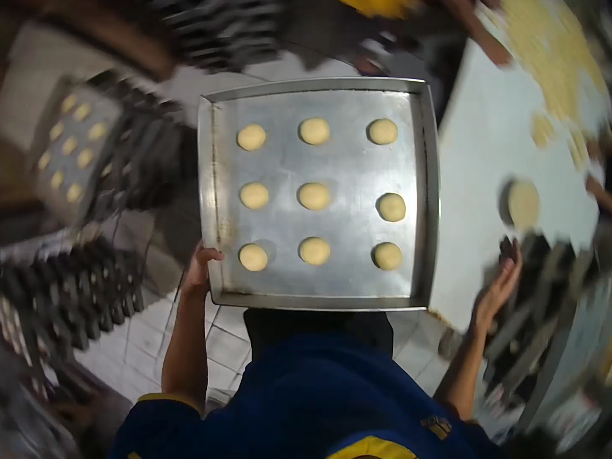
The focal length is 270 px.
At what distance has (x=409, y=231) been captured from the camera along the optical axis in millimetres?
516

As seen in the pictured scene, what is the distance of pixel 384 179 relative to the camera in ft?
1.656

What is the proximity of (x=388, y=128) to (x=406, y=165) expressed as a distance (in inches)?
3.26

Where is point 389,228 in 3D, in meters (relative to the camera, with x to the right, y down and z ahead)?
(0.169, -0.003, 0.519)

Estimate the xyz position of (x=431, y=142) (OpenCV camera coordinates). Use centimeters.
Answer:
(24.9, -16.8, 45.5)

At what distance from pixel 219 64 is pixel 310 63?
48.9 centimetres

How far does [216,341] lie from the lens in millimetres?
1544

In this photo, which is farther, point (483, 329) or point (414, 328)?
point (414, 328)

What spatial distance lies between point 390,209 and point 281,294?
0.294 metres

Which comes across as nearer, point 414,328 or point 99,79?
point 99,79

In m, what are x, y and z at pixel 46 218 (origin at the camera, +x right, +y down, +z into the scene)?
(-1.100, -0.059, 0.718)

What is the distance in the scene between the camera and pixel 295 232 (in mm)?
538

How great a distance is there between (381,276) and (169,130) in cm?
101.2

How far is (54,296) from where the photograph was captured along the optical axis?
754 mm

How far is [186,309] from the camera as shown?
0.449m

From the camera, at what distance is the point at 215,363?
158.2 cm

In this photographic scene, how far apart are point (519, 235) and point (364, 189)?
583 mm

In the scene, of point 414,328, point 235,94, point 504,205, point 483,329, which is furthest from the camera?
point 414,328

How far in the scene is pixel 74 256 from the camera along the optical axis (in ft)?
3.484

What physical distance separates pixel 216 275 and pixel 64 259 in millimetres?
1160

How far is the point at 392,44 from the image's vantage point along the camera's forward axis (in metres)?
1.152

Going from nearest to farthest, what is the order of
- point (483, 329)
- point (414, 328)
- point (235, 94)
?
point (483, 329)
point (235, 94)
point (414, 328)
